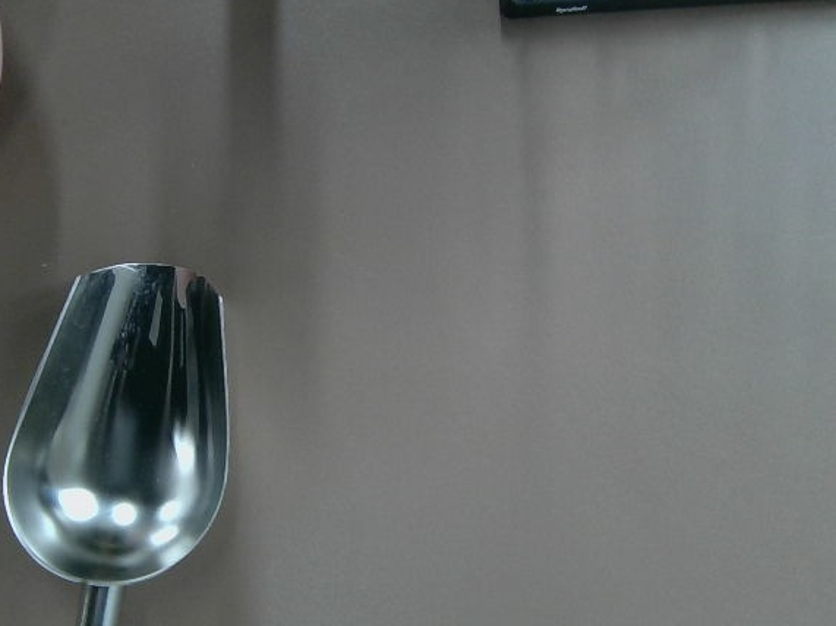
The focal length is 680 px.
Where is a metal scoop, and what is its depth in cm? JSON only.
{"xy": [114, 471], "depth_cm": 30.4}
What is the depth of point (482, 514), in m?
0.349
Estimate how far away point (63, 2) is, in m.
0.339
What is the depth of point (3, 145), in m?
0.337
